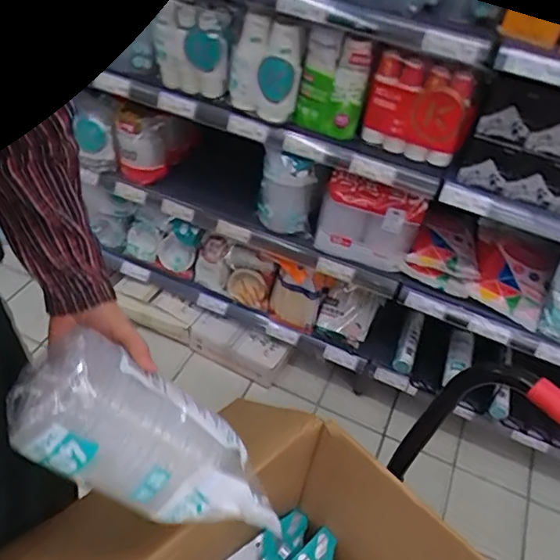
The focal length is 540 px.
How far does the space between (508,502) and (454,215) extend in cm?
76.1

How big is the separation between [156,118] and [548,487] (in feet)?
4.514

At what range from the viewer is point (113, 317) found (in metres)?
0.537

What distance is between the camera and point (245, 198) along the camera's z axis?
4.559ft

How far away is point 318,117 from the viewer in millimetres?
1100

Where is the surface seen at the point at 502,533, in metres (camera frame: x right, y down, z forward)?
(0.567, 0.647, 1.384)

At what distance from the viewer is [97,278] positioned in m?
0.547

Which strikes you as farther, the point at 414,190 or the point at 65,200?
the point at 414,190

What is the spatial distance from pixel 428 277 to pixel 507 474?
612 millimetres

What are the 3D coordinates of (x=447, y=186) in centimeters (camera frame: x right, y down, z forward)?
(31.9, -17.8, 103.3)

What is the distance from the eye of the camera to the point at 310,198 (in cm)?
126.3

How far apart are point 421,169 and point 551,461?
944 mm

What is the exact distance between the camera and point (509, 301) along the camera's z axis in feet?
3.834

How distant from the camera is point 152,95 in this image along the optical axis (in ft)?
3.934

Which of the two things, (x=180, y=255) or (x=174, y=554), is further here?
(x=180, y=255)

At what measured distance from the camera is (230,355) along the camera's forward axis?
159.7 cm

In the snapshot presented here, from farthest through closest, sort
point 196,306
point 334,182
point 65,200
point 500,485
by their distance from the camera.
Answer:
point 196,306, point 500,485, point 334,182, point 65,200

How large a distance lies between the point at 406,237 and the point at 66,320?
82.2cm

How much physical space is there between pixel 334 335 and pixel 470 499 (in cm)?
56.2

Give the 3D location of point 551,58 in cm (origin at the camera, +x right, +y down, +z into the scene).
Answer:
(38.6, -31.5, 77.1)

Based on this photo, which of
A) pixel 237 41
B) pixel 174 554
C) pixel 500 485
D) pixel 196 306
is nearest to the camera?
pixel 174 554

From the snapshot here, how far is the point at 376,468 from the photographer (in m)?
0.716

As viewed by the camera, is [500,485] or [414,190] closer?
[414,190]
